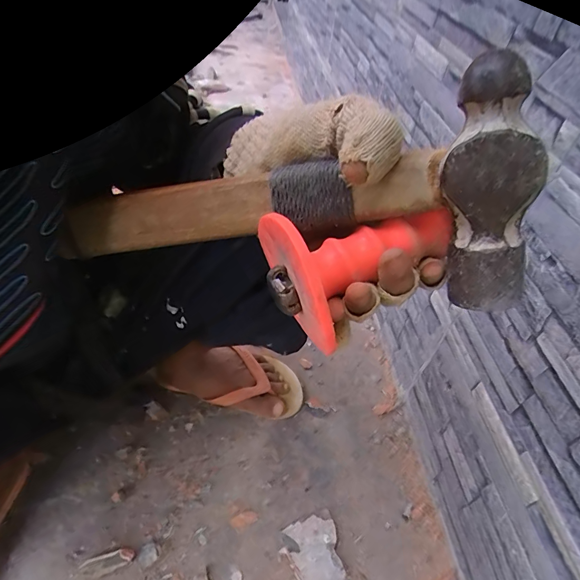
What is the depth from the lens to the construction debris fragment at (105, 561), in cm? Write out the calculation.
Edges: (75, 578), (133, 549)
Physical size across the view ≈ 7.1 cm
Size in the image = √((133 − 75)² + (578 − 549)²) = 65 px
Focal length ≈ 380 px
Depth = focal length × physical size / size in the image = 380 × 7.1 / 65 = 41.5 cm
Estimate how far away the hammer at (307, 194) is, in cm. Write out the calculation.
Edges: (63, 232), (530, 92)
Physical size across the view ≈ 27.5 cm
Size in the image = √((530 − 63)² + (232 − 92)²) = 488 px
Depth = focal length × physical size / size in the image = 380 × 27.5 / 488 = 21.4 cm
